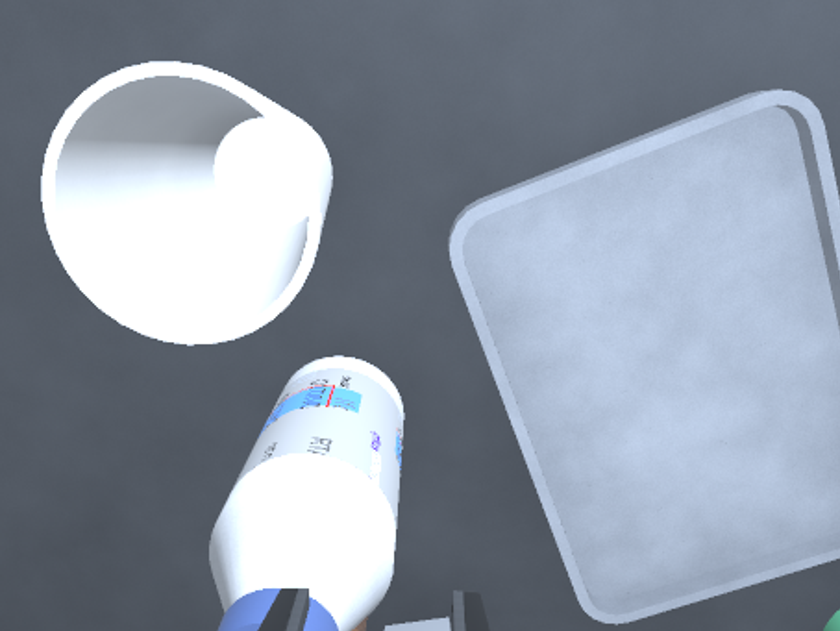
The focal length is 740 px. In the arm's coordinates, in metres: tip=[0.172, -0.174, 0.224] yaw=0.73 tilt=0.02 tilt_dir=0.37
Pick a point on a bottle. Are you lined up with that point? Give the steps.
Bottle: pixel (311, 524)
Going straight down, the gripper lands at: (404, 342)
Offset right in the image ≈ -0.021 m
Offset up in the image ≈ -0.013 m
Image right, in the arm's axes = (cos(yaw), sin(yaw)) = (cos(0.73), sin(0.73)) = (0.745, 0.667)
Image up, in the arm's axes = (-sin(yaw), cos(yaw)) = (-0.667, 0.745)
Move = offset right · image right + offset up · image up = -0.021 · (0.745, 0.667) + (-0.013) · (-0.667, 0.745) = (-0.007, -0.024) m
New position = tip + move = (0.172, -0.174) + (-0.007, -0.024) = (0.165, -0.198) m
Length of the move = √((-0.007)² + (-0.024)²) = 0.025 m
Lined up (within 0.02 m)? 0.025 ≥ 0.02, so no
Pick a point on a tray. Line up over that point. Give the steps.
Tray: pixel (685, 356)
Going straight down, the gripper lands at: (404, 342)
Offset right in the image ≈ 0.115 m
Offset up in the image ≈ -0.004 m
Image right, in the arm's axes = (cos(yaw), sin(yaw)) = (cos(0.73), sin(0.73)) = (0.745, 0.667)
Image up, in the arm's axes = (-sin(yaw), cos(yaw)) = (-0.667, 0.745)
Move = offset right · image right + offset up · image up = 0.115 · (0.745, 0.667) + (-0.004) · (-0.667, 0.745) = (0.088, 0.074) m
New position = tip + move = (0.172, -0.174) + (0.088, 0.074) = (0.260, -0.100) m
Length of the move = √(0.088² + 0.074²) = 0.115 m
Lined up before the move (within 0.02 m)? 0.115 ≥ 0.02, so no
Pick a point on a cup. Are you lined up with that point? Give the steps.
Cup: pixel (185, 200)
Going straight down, the gripper lands at: (404, 342)
Offset right in the image ≈ -0.074 m
Offset up in the image ≈ 0.061 m
Image right, in the arm's axes = (cos(yaw), sin(yaw)) = (cos(0.73), sin(0.73)) = (0.745, 0.667)
Image up, in the arm's axes = (-sin(yaw), cos(yaw)) = (-0.667, 0.745)
Move = offset right · image right + offset up · image up = -0.074 · (0.745, 0.667) + 0.061 · (-0.667, 0.745) = (-0.096, -0.004) m
New position = tip + move = (0.172, -0.174) + (-0.096, -0.004) = (0.076, -0.178) m
Length of the move = √((-0.096)² + (-0.004)²) = 0.096 m
Lined up (within 0.02 m)? 0.096 ≥ 0.02, so no
